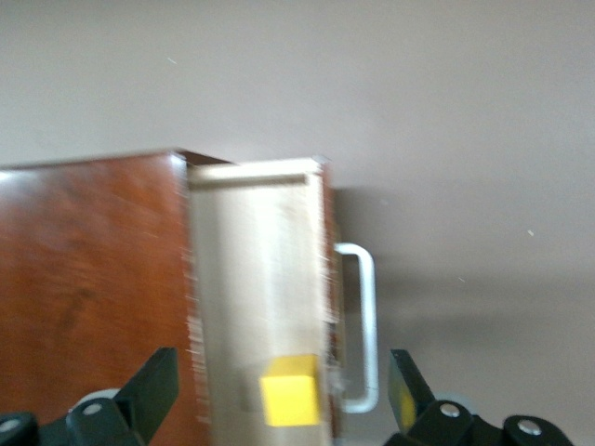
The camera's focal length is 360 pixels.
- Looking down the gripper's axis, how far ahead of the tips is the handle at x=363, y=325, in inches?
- 12.8 in
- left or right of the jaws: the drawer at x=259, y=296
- left
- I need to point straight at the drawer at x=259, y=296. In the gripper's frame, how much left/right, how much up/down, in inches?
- 1.3 in left, 1.2 in down
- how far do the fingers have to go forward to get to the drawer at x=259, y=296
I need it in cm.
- 21.3 cm
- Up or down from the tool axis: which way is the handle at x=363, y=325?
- down
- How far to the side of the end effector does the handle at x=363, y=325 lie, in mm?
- 98 mm right
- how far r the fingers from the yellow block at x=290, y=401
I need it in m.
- 0.211 m
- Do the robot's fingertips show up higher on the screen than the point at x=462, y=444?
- yes
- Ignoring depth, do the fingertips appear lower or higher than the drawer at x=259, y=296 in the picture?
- lower
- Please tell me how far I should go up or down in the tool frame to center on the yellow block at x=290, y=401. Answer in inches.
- 4.8 in down
